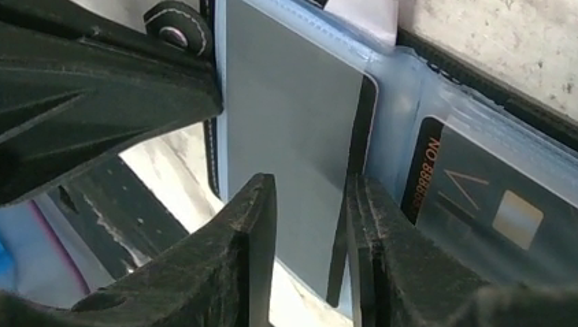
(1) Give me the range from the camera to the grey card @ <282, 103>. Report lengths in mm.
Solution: about 159 mm
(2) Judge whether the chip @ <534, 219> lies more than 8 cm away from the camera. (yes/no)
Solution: yes
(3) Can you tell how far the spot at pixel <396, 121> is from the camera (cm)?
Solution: about 12.9 cm
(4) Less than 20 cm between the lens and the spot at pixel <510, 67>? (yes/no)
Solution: yes
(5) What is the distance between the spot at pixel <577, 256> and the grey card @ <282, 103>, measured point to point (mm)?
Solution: about 82 mm
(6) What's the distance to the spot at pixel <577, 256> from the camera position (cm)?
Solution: about 10.7 cm
